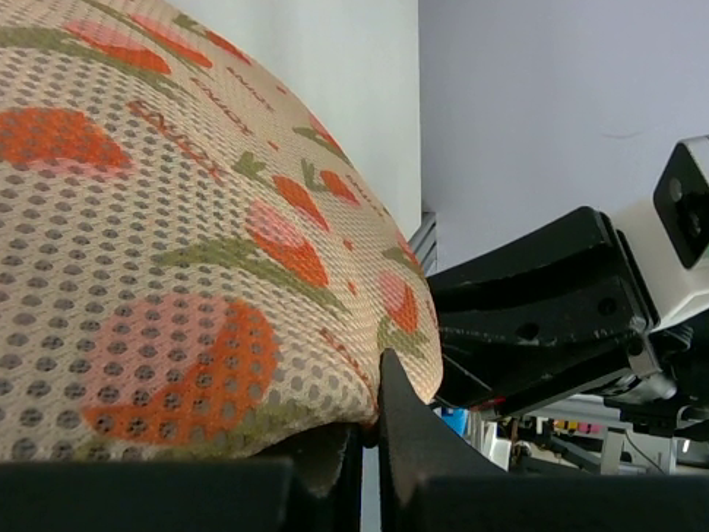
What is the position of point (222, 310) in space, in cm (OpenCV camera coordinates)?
(-2.1, 0.7, 9.2)

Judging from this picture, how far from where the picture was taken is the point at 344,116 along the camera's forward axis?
0.460m

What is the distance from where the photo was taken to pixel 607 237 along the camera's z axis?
0.812 feet

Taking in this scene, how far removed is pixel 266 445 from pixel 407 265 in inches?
4.49

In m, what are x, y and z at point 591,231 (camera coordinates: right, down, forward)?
(0.103, -0.015, 0.246)

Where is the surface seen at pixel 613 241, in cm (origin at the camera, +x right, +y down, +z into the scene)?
(11.4, -1.1, 24.8)

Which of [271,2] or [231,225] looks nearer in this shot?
[231,225]

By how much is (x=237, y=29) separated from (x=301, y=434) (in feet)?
0.889

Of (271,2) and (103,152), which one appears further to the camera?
(271,2)

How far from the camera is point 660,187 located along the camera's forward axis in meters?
0.243

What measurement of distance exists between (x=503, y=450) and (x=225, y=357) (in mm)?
1550

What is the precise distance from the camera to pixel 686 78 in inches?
25.72

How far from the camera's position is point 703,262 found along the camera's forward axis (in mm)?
223

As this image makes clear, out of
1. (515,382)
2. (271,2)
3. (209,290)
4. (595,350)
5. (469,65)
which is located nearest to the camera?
(209,290)

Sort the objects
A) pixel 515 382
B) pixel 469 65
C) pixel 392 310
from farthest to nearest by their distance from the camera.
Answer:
1. pixel 469 65
2. pixel 515 382
3. pixel 392 310

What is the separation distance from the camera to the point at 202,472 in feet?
0.115

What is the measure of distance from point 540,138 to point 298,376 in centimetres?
71.2

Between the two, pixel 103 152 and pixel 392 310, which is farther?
pixel 392 310

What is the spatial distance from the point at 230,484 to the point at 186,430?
0.047 m

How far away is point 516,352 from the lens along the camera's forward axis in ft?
0.830

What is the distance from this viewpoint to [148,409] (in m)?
0.077

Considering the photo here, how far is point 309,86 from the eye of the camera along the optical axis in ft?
1.301

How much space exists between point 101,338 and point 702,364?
0.927ft
